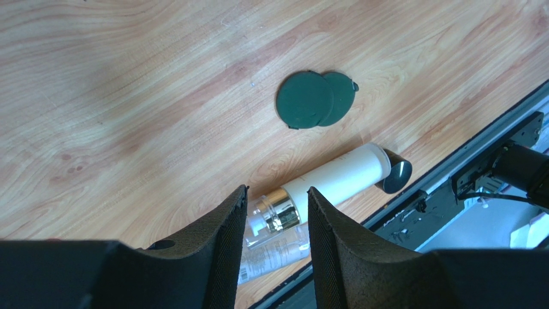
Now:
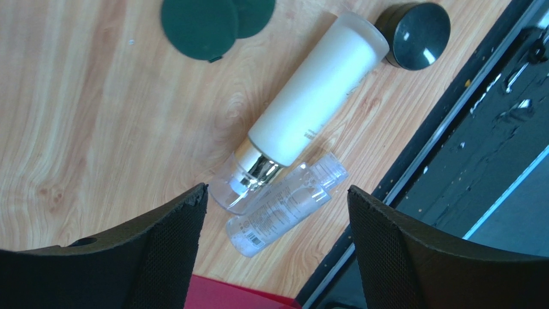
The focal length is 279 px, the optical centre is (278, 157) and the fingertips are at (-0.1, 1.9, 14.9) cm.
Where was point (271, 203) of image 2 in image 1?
[269, 247]
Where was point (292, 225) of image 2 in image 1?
[276, 269]
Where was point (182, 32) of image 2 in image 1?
[291, 102]
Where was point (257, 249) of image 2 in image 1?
[239, 283]
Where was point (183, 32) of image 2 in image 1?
[292, 102]
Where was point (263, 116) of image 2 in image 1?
[302, 181]
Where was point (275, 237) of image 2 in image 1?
[257, 276]
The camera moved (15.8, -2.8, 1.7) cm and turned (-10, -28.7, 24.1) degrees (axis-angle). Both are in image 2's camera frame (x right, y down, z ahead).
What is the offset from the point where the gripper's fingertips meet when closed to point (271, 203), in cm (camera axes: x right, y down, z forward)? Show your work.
Match in image 1: (269, 247)
Lens distortion: small
Without the rotation = (269, 247) rotated by (10, 28.7, -24.1) degrees = (446, 169)
Disparity in x = 446 − 271 = 175 px
Pixels from centre = 446 − 278 = 168 px
Depth = (focal length × move right − pixels from centre × move ahead) ÷ disparity = (279 × 15.8 − 168 × 1.7) ÷ 175 = (4408.2 − 285.6) ÷ 175 = 4122.6 ÷ 175 = 23.6 cm
Right of the camera = (x − centre x) × depth ÷ focal length = (271 − 278) × 23.6 ÷ 279 = -0.6 cm
Down from the camera = (y − centre y) × depth ÷ focal length = (203 − 157) × 23.6 ÷ 279 = 3.9 cm
From the fingertips = (right, down, depth) − fingertips = (-0.6, 3.9, 23.6) − (-0.1, 1.9, 14.9) = (-0.5, 2.0, 8.7) cm
Between the fingers? no
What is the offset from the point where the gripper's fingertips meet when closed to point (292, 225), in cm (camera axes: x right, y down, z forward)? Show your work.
Match in image 1: (276, 269)
Lens distortion: small
Without the rotation = (276, 269) rotated by (10, 28.7, -24.1) degrees = (464, 189)
Disparity in x = 464 − 292 = 172 px
Pixels from centre = 464 − 278 = 186 px
Depth = (focal length × move right − pixels from centre × move ahead) ÷ disparity = (279 × 15.8 − 186 × 1.7) ÷ 172 = (4408.2 − 316.2) ÷ 172 = 4092 ÷ 172 = 23.8 cm
Right of the camera = (x − centre x) × depth ÷ focal length = (292 − 278) × 23.8 ÷ 279 = 1.2 cm
Down from the camera = (y − centre y) × depth ÷ focal length = (225 − 157) × 23.8 ÷ 279 = 5.8 cm
From the fingertips = (right, down, depth) − fingertips = (1.2, 5.8, 23.8) − (-0.1, 1.9, 14.9) = (1.3, 3.9, 8.9) cm
Between the fingers? no
